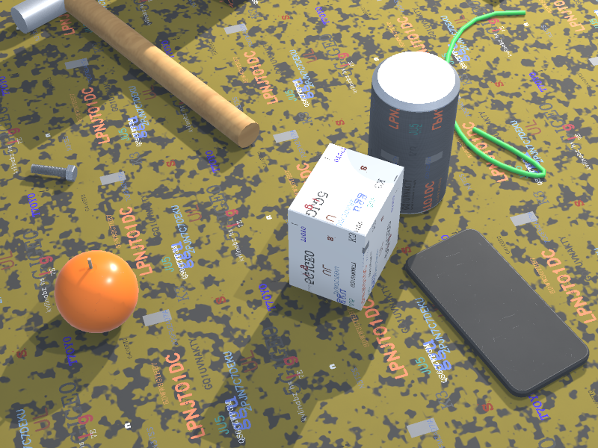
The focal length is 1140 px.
Depth-wise, of the box at 344,225 and the bolt at 56,171, the nearer is the box.
Depth-wise, of the phone at 497,312 and point 83,59, the nearer is the phone at 497,312.
Depth-wise, of point 322,293 and point 10,28, the nearer is point 322,293.
Depth-wise, of point 368,70 and the can at 415,123, the nearer is the can at 415,123.
